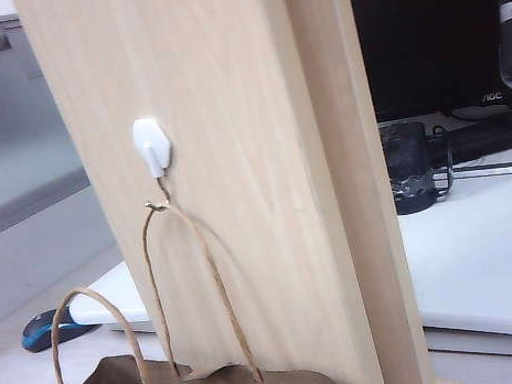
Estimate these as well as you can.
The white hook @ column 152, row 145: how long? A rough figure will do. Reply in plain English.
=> The actual length of the white hook @ column 152, row 145 is close to 3cm.
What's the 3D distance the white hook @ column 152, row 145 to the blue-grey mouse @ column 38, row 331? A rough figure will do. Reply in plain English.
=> Taking depth into account, the white hook @ column 152, row 145 and the blue-grey mouse @ column 38, row 331 are 51cm apart.
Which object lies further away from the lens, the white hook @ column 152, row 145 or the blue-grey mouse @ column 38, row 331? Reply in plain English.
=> In terms of distance to the camera, between the white hook @ column 152, row 145 and the blue-grey mouse @ column 38, row 331 the larger belongs to the blue-grey mouse.
